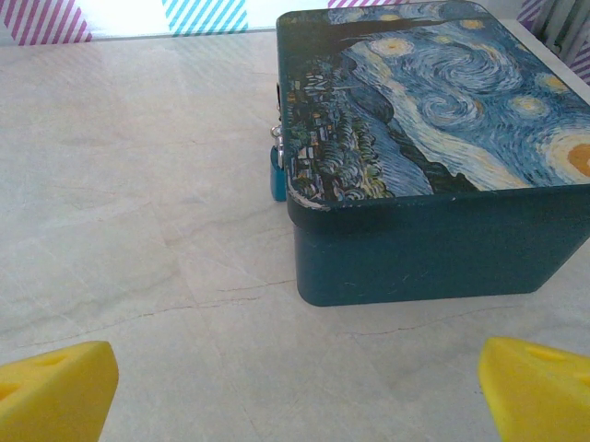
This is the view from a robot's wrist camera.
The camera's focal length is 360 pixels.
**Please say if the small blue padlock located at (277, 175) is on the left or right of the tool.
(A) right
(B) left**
B

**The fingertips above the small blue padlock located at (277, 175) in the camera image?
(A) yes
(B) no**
B

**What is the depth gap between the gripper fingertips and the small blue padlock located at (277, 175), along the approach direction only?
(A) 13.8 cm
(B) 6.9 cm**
A

